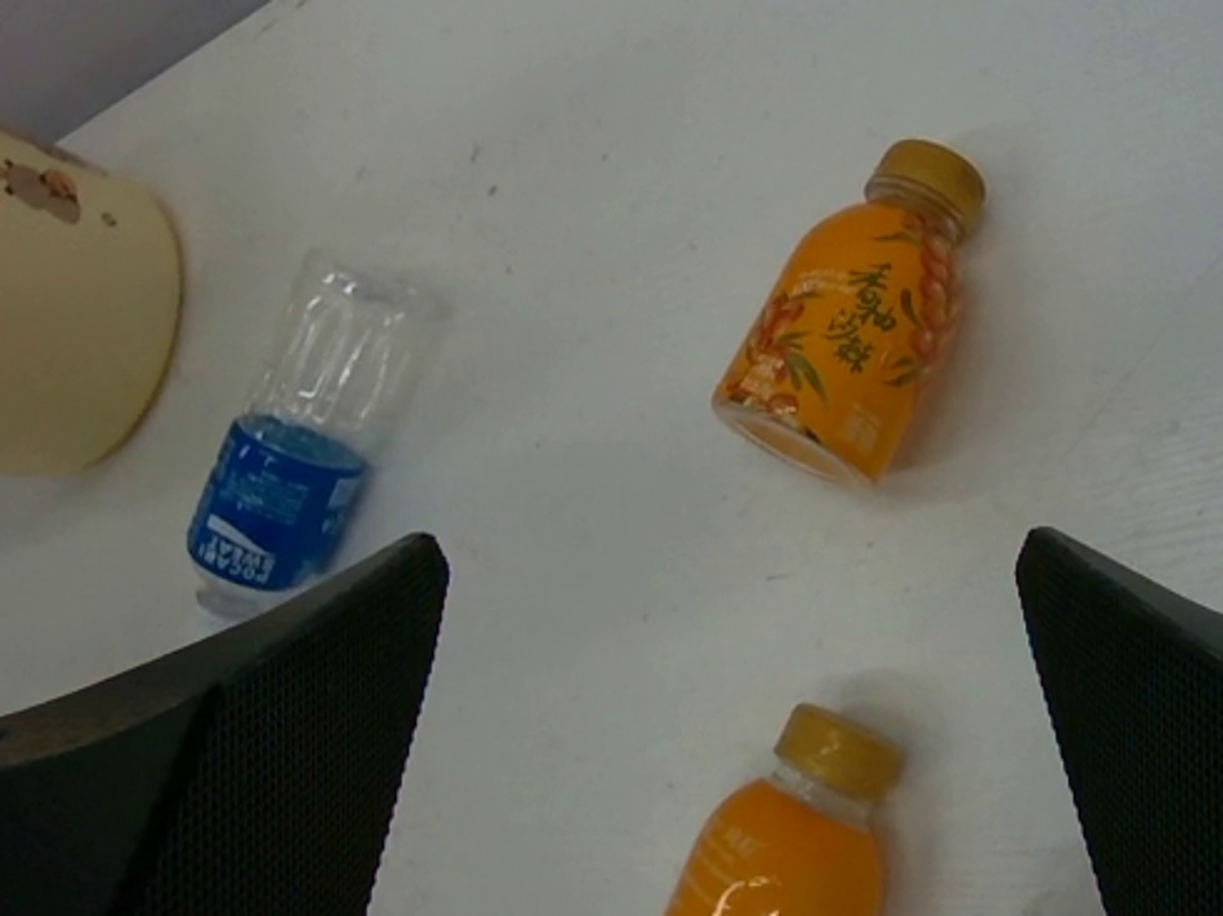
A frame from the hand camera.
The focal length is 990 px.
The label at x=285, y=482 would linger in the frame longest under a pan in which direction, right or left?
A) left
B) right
A)
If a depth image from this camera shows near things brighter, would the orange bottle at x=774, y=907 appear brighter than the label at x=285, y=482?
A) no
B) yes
B)
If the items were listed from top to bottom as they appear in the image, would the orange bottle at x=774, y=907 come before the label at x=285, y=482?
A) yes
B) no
B)
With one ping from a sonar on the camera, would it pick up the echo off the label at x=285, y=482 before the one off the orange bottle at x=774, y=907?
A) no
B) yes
A)
